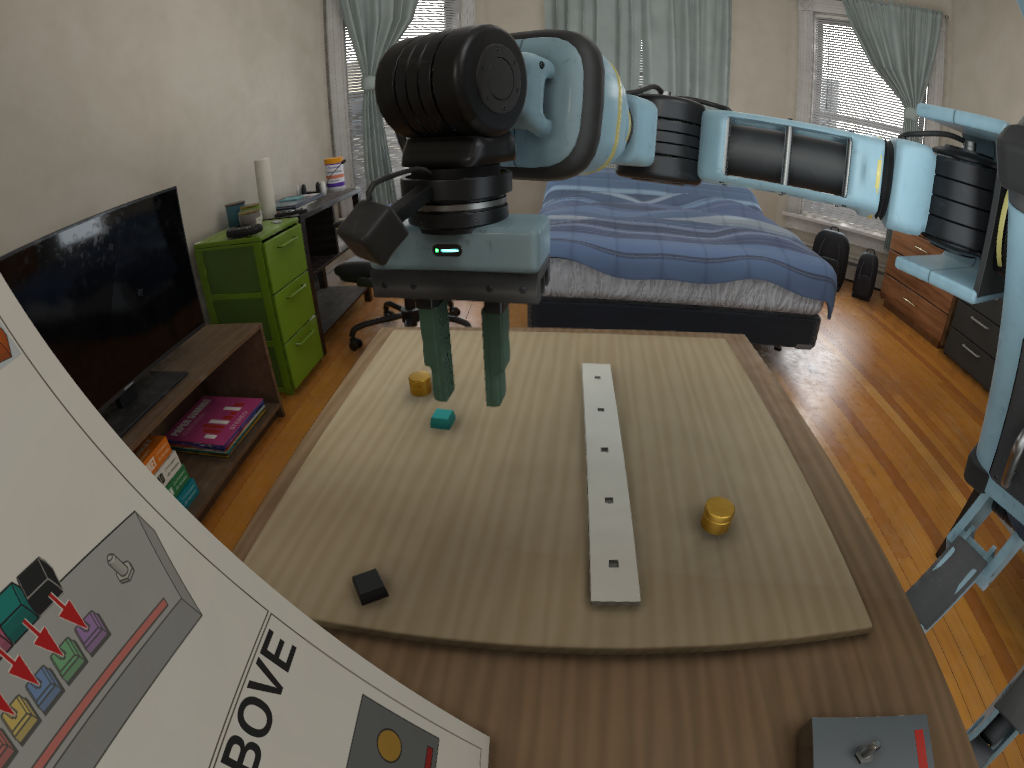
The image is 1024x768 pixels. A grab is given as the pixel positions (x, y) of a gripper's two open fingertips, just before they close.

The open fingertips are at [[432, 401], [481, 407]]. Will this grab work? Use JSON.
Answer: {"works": false, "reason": "misses"}

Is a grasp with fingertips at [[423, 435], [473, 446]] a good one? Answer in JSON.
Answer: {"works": false, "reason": "misses"}

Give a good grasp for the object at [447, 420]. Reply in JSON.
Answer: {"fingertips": [[435, 443], [444, 403]]}

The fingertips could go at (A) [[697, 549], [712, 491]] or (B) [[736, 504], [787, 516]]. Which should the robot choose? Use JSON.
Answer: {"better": "A", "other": "misses"}

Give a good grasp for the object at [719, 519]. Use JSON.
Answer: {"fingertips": [[687, 513], [744, 530]]}

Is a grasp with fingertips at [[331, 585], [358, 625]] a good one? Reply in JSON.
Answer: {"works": false, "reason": "misses"}

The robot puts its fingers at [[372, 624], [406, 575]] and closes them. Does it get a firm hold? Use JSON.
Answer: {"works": false, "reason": "slips"}

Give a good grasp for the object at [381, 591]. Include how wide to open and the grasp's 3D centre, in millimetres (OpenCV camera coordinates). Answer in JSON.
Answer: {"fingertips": [[340, 600], [399, 579]], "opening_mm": 39, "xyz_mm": [-88, 127, 292]}

